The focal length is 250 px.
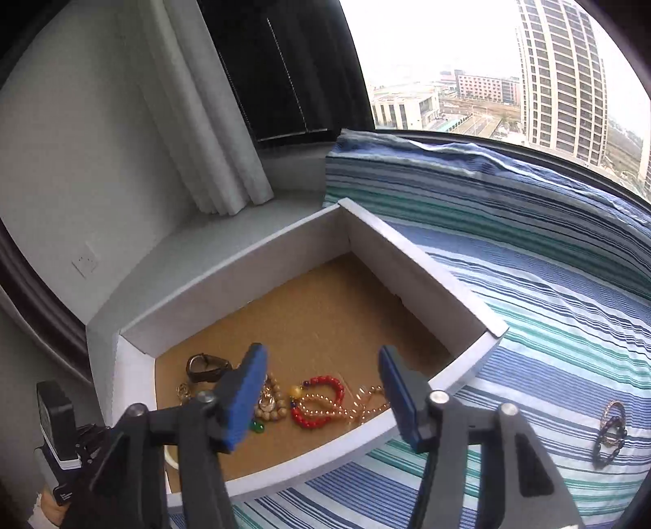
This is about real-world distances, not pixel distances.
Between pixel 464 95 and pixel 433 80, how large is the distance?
77 millimetres

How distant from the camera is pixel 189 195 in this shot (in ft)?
2.762

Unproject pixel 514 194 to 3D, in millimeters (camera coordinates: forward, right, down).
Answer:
(321, 334, -150)

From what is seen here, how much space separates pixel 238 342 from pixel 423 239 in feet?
1.211

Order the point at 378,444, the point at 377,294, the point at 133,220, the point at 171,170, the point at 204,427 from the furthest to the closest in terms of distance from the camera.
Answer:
the point at 171,170 > the point at 133,220 > the point at 377,294 > the point at 378,444 > the point at 204,427

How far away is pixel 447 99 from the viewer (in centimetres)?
40.4

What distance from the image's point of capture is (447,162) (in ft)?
1.261

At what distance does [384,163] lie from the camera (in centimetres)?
45.6

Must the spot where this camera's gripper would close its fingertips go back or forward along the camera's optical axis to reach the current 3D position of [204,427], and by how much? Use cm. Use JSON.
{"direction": "back", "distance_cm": 6.7}

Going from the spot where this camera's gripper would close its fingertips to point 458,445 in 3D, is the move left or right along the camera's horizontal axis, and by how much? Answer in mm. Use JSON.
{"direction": "right", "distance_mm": 37}

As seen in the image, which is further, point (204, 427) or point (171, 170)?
point (171, 170)

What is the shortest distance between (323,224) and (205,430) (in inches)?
14.38

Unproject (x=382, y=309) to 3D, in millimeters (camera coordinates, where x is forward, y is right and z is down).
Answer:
(353, 87, 41)

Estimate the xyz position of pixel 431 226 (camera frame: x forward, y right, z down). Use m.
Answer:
(0.448, 0.213, -0.105)

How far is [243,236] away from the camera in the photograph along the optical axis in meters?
0.613

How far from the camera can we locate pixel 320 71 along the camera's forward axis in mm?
475

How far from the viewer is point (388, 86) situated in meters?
0.456

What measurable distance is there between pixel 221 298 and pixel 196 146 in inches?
18.47

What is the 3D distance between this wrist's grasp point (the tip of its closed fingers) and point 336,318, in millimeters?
236

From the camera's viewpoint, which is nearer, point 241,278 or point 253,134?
point 241,278

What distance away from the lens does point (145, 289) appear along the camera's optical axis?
0.598 meters

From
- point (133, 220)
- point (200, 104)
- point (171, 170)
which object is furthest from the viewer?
point (171, 170)

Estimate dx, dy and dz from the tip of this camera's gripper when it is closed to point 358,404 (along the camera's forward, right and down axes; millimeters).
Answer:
(140, 42, 111)

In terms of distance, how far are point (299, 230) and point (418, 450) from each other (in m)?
0.358

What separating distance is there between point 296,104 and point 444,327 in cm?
69.8

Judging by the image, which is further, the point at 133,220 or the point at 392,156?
the point at 133,220

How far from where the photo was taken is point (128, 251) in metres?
0.704
